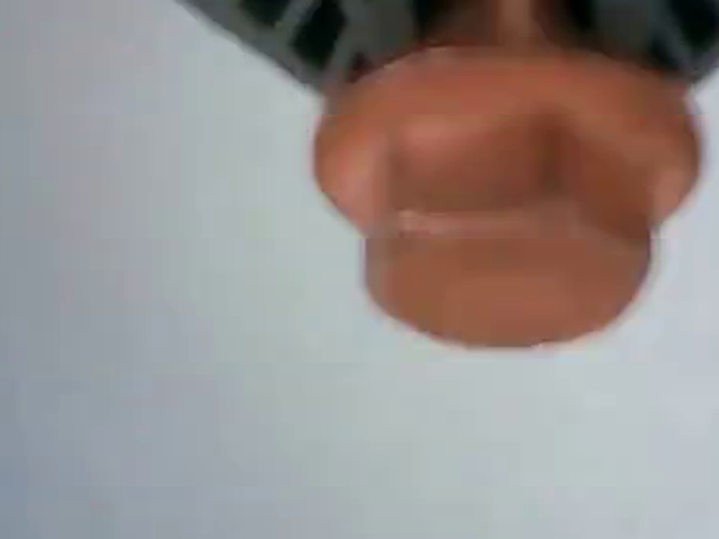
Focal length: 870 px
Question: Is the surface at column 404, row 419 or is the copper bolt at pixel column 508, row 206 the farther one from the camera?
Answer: The surface at column 404, row 419

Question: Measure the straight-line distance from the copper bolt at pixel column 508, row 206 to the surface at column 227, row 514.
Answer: 210 mm

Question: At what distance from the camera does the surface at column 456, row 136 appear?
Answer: 71 mm

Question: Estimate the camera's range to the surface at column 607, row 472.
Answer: 267 mm

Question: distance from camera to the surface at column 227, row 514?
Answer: 256 mm

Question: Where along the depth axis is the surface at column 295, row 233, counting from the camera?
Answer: 248 mm

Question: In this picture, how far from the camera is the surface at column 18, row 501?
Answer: 249 mm

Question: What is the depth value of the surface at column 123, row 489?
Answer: 252 mm

